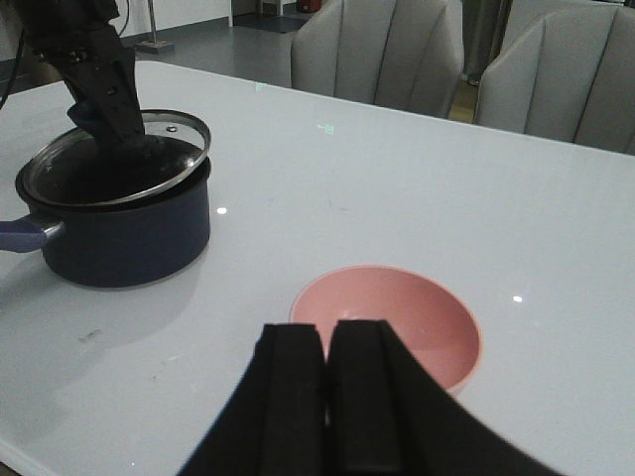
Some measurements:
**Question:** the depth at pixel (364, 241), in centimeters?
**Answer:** 54.0 centimeters

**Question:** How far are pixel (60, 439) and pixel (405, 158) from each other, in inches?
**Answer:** 22.4 inches

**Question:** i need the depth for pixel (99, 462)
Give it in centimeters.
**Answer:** 31.1 centimeters

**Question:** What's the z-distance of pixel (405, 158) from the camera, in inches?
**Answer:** 29.1 inches

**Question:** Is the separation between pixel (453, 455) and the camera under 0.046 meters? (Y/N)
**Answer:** N

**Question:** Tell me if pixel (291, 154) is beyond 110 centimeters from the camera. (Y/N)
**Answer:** N

